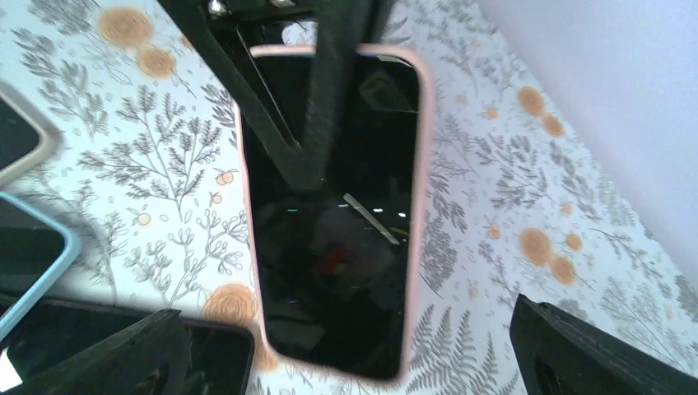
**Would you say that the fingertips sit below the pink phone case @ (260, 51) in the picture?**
Yes.

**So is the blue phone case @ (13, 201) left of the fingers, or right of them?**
left

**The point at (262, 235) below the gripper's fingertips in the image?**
No.

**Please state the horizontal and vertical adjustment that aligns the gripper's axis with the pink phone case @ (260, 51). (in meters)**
In the gripper's own frame, pointing the fingers straight at the pink phone case @ (260, 51) calls for a shift of 0.033 meters to the left and 0.066 meters up.

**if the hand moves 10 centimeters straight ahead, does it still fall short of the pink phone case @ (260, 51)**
No.

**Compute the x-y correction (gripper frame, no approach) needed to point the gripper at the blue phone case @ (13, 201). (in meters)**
It's 0.231 meters to the left and 0.029 meters down in the gripper's frame.

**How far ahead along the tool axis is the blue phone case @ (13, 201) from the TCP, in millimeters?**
I'd say 133 millimeters.

